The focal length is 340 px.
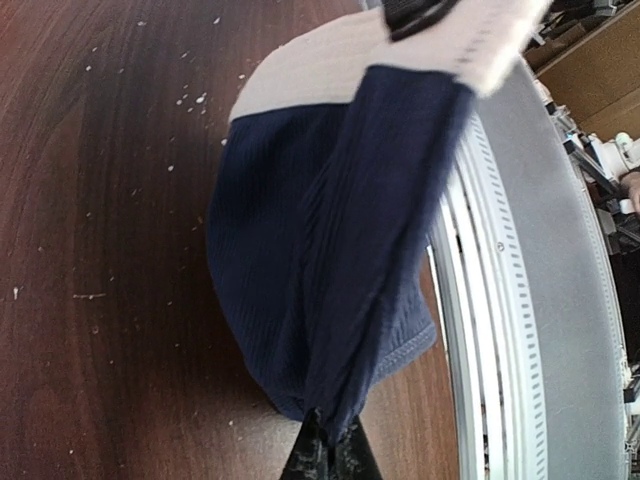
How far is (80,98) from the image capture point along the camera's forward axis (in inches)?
6.55

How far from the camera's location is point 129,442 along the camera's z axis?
130mm

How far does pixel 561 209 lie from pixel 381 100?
55.3 centimetres

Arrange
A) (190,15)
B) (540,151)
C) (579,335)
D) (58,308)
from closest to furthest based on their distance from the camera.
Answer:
(58,308) → (190,15) → (579,335) → (540,151)

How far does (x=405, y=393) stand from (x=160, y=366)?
159 millimetres

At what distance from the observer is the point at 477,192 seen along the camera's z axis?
33.4cm

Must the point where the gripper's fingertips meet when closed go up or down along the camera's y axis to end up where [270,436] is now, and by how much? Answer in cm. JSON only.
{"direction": "down", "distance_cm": 5.0}

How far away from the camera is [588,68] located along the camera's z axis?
5.999ft

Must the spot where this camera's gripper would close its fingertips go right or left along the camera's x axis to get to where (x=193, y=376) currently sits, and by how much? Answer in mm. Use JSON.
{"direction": "left", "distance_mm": 72}

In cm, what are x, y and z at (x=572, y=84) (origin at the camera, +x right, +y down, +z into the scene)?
(194.4, -132.2, 197.8)

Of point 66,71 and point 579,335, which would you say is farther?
point 579,335

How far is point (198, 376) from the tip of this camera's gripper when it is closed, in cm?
9.6

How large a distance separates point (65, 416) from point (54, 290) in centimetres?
6.5

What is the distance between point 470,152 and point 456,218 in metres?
0.108

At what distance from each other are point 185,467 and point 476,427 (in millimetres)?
223

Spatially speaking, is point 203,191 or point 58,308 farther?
point 203,191

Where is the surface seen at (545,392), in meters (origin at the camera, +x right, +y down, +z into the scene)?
(0.238, 0.156, 0.296)

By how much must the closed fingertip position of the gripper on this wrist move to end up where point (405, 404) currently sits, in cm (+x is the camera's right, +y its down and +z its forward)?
(5.2, 5.4, 11.9)

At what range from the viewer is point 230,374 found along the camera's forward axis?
6.58 inches

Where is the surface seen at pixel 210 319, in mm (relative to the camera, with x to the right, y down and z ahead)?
(-64, 37, 172)

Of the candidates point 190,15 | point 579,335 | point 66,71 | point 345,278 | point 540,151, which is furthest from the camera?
point 540,151

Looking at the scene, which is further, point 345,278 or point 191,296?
point 191,296

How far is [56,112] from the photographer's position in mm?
156

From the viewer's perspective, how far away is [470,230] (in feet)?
1.009

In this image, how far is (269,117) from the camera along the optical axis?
0.101 m

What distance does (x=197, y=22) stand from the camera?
0.762 ft

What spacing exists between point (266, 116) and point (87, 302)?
0.132 metres
